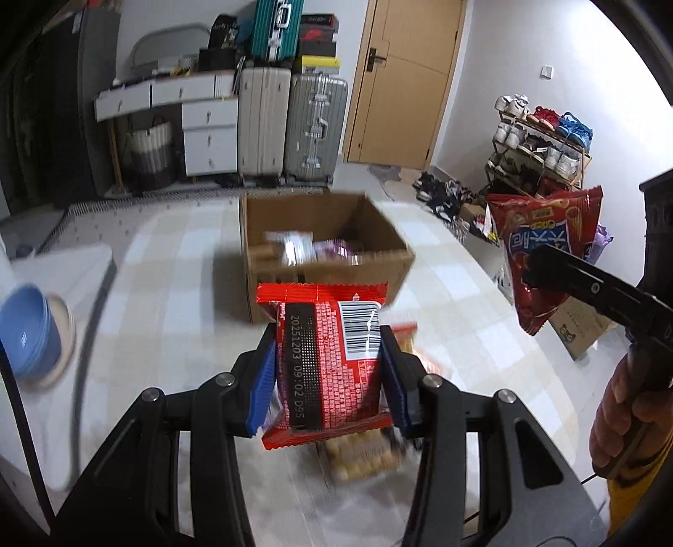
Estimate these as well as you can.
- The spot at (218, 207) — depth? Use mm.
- 605 mm.
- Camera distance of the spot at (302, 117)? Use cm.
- 183.4 cm.
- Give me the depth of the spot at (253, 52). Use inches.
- 54.5 in.
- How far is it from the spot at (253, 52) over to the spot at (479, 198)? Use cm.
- 243.5 cm.
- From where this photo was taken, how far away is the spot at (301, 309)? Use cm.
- 11.2 cm.
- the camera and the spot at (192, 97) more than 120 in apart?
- No.
